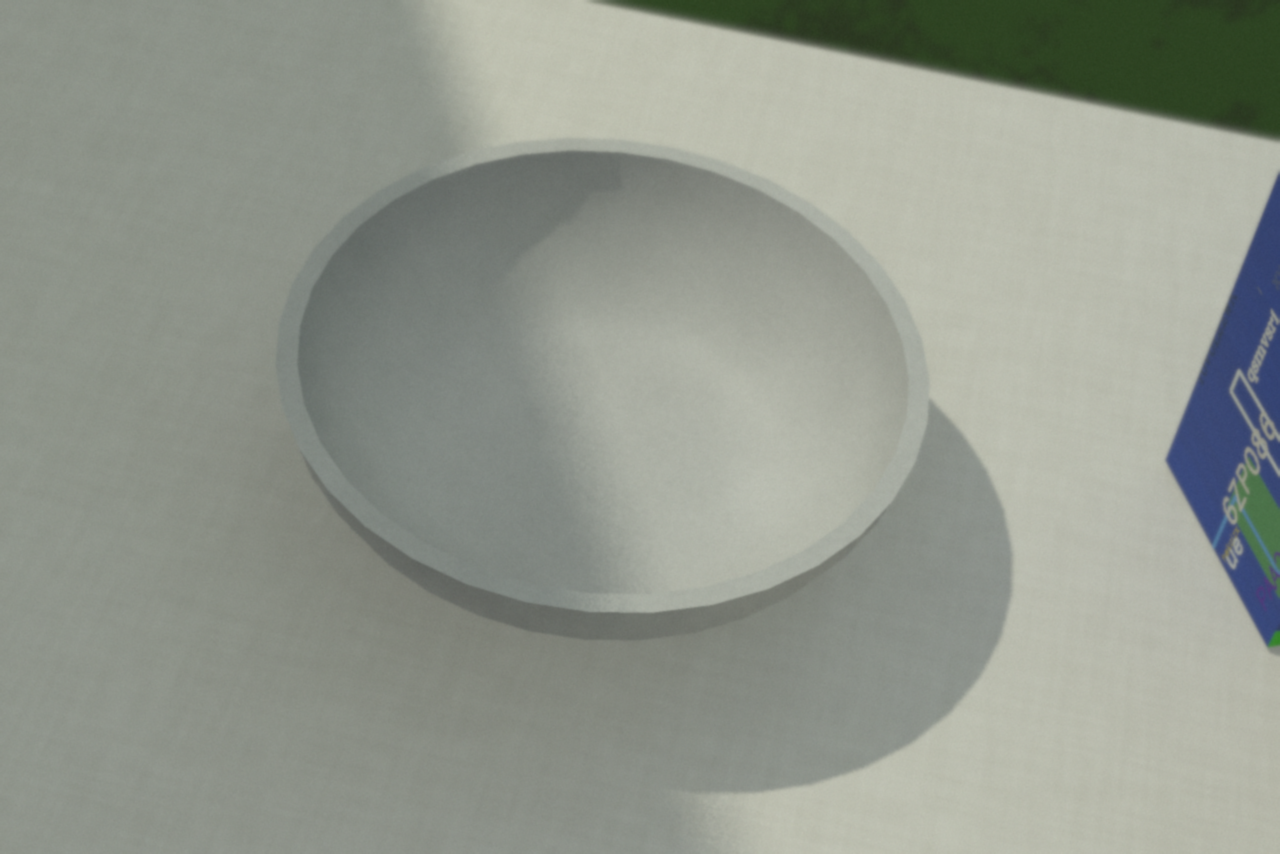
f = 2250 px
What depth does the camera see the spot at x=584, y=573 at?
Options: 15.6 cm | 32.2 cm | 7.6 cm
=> 32.2 cm
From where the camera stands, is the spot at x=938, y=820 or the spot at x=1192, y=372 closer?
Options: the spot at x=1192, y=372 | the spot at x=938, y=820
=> the spot at x=938, y=820
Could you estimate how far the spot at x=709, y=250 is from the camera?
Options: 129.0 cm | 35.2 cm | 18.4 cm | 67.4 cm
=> 35.2 cm
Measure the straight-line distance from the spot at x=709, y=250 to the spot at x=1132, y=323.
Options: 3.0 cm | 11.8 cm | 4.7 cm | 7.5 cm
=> 7.5 cm
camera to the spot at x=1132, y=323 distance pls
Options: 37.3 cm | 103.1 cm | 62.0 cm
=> 37.3 cm
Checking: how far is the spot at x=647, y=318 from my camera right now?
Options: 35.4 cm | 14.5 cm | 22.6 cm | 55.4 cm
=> 35.4 cm
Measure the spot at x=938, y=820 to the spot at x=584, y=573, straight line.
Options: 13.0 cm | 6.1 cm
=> 6.1 cm
